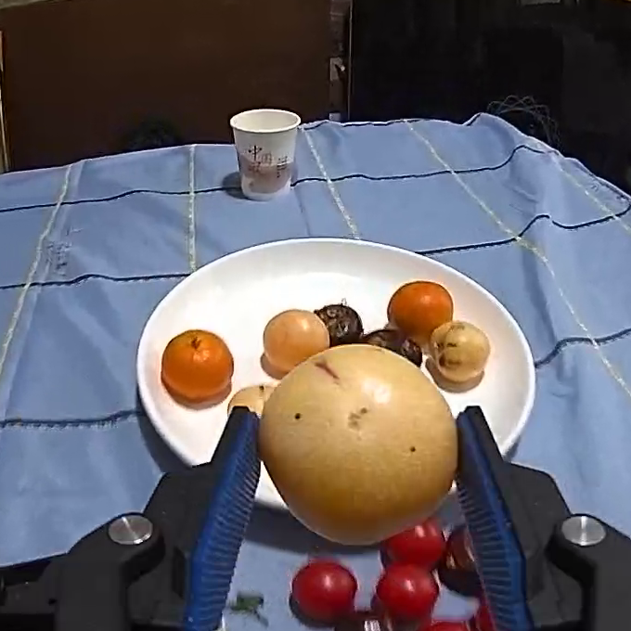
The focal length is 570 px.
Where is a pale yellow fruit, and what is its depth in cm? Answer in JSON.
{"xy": [354, 431], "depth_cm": 10.5}
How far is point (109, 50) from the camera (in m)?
1.194
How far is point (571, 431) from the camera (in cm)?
35.6
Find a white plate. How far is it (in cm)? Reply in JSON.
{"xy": [231, 296], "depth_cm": 42.8}
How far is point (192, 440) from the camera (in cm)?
30.9
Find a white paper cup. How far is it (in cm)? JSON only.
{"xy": [262, 133], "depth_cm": 55.4}
